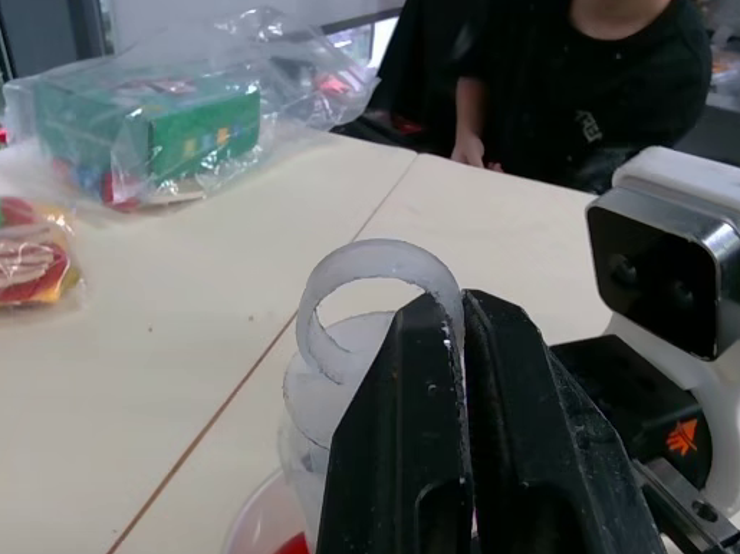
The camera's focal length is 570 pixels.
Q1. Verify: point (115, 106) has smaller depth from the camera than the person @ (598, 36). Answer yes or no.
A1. yes

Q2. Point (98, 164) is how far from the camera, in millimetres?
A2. About 481 millimetres.

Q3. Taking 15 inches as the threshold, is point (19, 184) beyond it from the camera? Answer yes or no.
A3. yes

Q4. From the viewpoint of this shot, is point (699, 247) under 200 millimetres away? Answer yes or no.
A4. yes

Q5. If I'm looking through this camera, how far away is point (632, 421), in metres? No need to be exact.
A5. Somewhere near 0.14 metres.

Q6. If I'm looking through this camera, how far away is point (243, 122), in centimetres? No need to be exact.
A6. Close to 58 centimetres.

